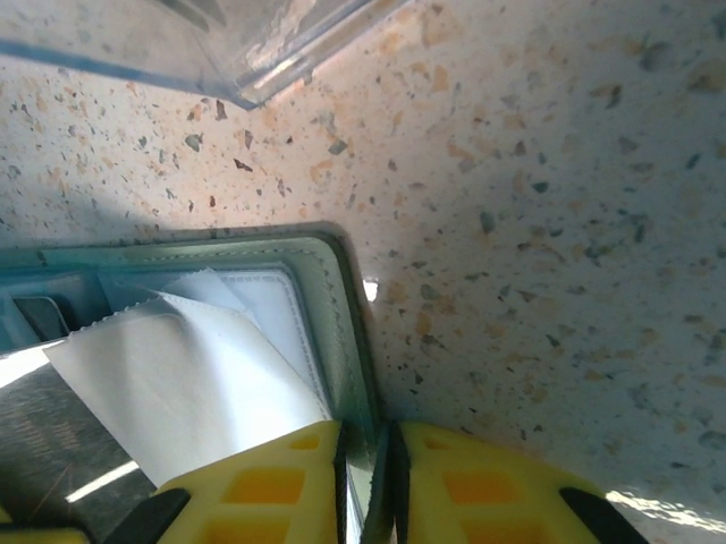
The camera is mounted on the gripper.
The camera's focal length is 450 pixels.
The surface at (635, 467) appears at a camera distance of 2.8 inches.
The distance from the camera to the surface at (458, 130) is 2.4 inches.
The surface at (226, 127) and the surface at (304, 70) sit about 0.8 inches from each other.
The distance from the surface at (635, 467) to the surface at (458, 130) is 2.3 inches.
